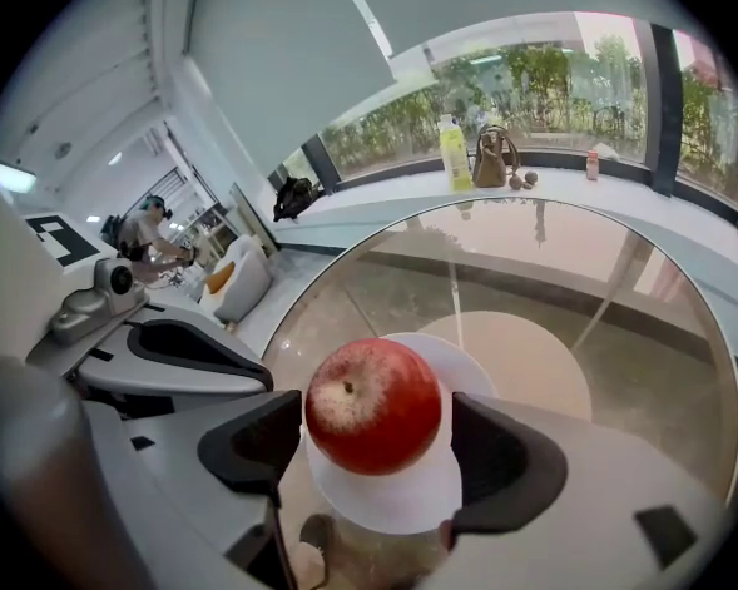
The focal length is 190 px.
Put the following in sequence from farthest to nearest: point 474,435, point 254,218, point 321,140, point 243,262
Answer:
point 254,218 > point 243,262 > point 321,140 > point 474,435

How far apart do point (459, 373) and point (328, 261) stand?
150.3cm

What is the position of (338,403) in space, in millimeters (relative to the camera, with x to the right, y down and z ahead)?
(-13, 46, 72)

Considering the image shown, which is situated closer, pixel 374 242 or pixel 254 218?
pixel 374 242

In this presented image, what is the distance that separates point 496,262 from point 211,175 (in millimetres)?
3750

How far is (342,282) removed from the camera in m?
0.374

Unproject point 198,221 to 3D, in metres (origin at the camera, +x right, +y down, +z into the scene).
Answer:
(-2.767, -1.224, 2.354)

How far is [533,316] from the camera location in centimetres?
35.9

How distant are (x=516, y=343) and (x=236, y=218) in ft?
12.046

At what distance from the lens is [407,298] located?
42.5 centimetres

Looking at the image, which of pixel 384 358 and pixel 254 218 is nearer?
pixel 384 358

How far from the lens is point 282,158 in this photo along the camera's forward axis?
4.190 feet

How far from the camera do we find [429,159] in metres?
0.779

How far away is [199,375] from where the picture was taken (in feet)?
0.252

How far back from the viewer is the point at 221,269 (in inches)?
67.85

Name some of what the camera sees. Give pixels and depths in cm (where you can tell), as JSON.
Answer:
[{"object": "small round white plate", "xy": [379, 502]}, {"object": "red apple", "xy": [374, 403], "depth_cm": 7.0}, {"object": "yellow-green bottle", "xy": [454, 152], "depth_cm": 44.7}, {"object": "long white window sill", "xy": [355, 208]}, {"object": "brown bag", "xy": [494, 160], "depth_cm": 40.0}]

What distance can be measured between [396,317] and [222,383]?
1.255 ft

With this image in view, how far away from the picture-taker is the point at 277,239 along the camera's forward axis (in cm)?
235.8
